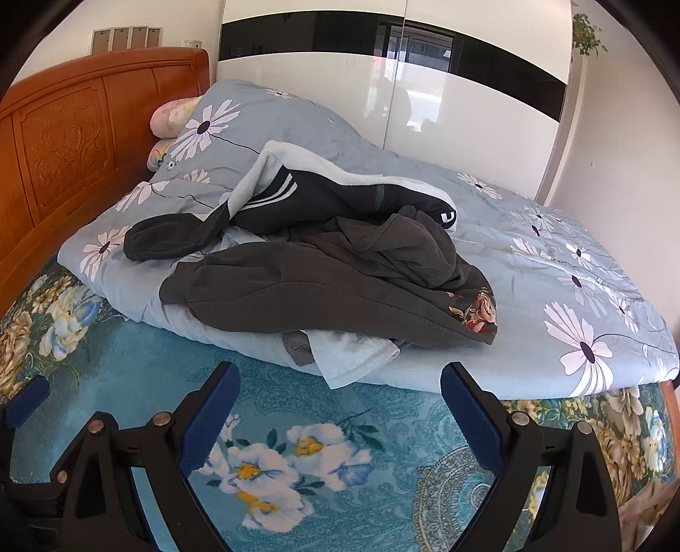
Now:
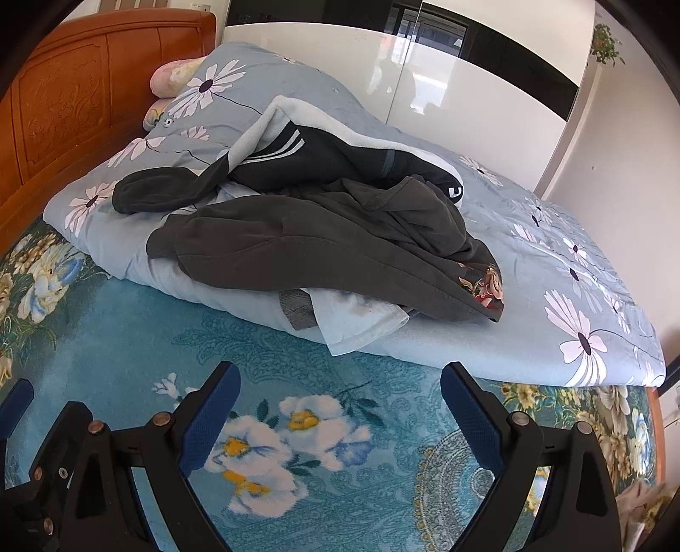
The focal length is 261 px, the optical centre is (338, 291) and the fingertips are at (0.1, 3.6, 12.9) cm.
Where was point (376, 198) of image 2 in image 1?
[363, 241]
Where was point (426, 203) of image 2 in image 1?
[412, 240]
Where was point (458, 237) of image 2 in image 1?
[446, 267]
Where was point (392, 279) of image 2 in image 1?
[383, 316]
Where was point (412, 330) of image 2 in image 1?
[405, 361]
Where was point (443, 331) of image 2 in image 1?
[437, 359]
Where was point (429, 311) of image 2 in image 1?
[420, 341]
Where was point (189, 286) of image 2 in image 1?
[200, 329]
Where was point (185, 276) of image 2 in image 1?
[197, 320]
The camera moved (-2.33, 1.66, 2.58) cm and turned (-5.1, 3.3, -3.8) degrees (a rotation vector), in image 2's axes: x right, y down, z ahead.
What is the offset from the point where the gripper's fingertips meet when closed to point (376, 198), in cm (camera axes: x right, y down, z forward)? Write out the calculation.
In image 1: (363, 241)
Lens distortion: small
Corrected for the turn = (363, 241) rotated by (5.1, -3.3, 3.8) degrees = (352, 218)
Parallax in x = 352 - 376 = -24 px
Pixels from centre = 352 - 338 = 14 px
Depth = (focal length × move right - pixels from centre × move ahead) / parallax = (261 × (-2.33) - 14 × 2.58) / (-24) = (-608.13 - 36.12) / (-24) = -644.25 / (-24) = 26.8 cm
Right of the camera ≈ 4.1 cm
Down from the camera ≈ -10.1 cm
Offset = (right, down, depth) - fingertips = (4.1, -10.1, 26.8) - (0.1, 3.6, 12.9) = (4.0, -13.7, 13.9) cm
Would the fingertips close on that exact spot? no
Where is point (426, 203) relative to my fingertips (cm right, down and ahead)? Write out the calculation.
In image 1: (412, 240)
Lens distortion: too large to triangulate
Depth ≈ 26.8 cm
Right of the camera ≈ 9.9 cm
Down from the camera ≈ -9.9 cm
Offset = (right, down, depth) - fingertips = (9.9, -9.9, 26.8) - (0.1, 3.6, 12.9) = (9.8, -13.5, 13.9) cm
Would the fingertips close on that exact spot? no
